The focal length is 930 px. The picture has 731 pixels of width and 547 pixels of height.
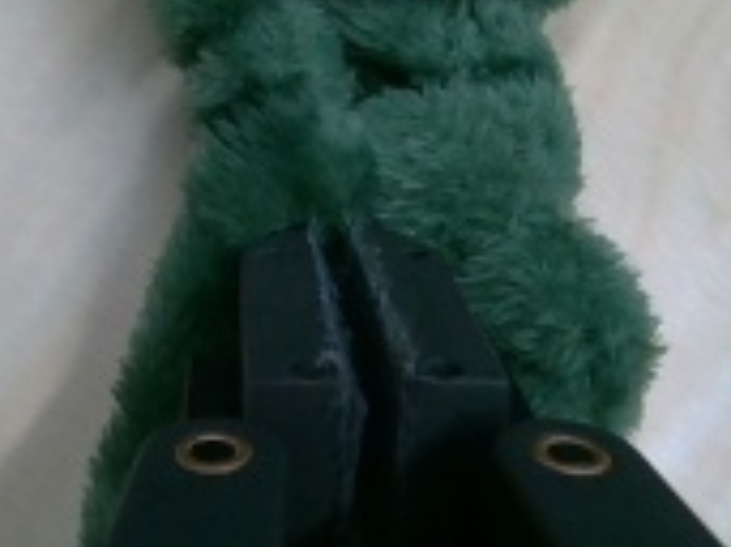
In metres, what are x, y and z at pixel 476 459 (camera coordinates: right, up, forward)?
(0.008, -0.015, 0.075)

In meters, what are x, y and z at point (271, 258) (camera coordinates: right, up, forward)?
(-0.009, 0.001, 0.089)

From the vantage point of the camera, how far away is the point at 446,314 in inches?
3.23

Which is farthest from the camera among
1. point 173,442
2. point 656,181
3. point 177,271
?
point 656,181

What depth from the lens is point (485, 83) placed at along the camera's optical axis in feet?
0.34

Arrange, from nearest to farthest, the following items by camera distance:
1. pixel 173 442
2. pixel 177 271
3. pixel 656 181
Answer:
1. pixel 173 442
2. pixel 177 271
3. pixel 656 181

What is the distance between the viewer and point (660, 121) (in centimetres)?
14.6

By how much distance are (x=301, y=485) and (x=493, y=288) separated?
3.2 centimetres

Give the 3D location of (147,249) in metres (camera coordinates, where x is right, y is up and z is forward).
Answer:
(-0.028, 0.003, 0.116)

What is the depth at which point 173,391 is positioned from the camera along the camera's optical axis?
9.0cm

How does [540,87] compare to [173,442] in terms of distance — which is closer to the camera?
[173,442]

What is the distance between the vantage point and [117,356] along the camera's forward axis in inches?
4.31

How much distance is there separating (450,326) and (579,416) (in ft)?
0.07

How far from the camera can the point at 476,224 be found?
9.7 centimetres

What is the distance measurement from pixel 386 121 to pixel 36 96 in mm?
50

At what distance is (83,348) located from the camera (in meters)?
0.11

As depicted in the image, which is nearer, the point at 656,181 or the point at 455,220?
the point at 455,220

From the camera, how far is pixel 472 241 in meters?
0.10

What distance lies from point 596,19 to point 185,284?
0.289ft

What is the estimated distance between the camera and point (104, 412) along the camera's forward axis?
10.7 centimetres

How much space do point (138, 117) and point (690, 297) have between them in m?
0.08

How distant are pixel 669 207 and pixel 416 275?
0.07 meters
